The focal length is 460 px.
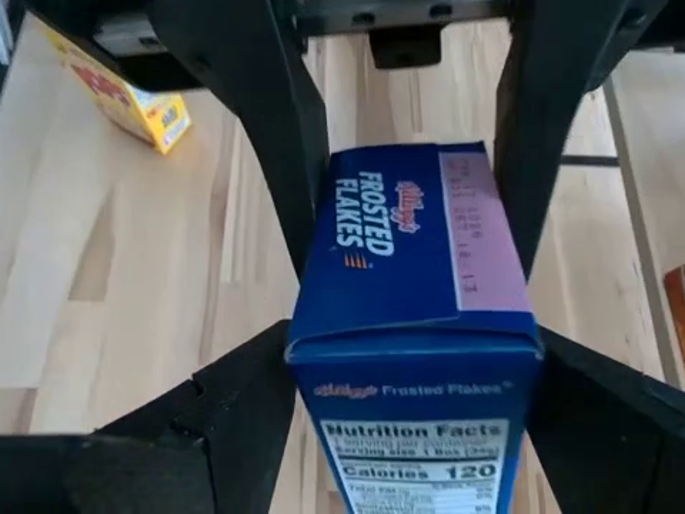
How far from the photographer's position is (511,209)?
0.339 feet

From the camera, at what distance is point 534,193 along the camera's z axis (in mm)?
102

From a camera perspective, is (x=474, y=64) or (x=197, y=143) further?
(x=474, y=64)

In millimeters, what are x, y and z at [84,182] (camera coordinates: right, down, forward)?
(-238, -69, 438)

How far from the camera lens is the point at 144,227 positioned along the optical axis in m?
0.425

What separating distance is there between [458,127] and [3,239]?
1.436ft

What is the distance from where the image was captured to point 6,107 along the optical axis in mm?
462

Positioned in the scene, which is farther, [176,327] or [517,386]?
[176,327]

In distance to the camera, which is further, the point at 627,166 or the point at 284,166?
the point at 627,166

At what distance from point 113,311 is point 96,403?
74mm

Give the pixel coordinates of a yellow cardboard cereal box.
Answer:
(134, 93)

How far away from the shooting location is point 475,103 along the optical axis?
486 millimetres

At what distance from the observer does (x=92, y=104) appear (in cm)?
46.7

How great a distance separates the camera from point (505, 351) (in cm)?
7.4

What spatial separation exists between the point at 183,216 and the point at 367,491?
36.9 centimetres

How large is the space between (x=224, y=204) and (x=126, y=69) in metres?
0.293

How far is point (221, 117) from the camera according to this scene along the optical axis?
46.7 centimetres

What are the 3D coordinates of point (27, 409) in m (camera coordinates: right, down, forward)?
(-0.245, 0.119, 0.369)
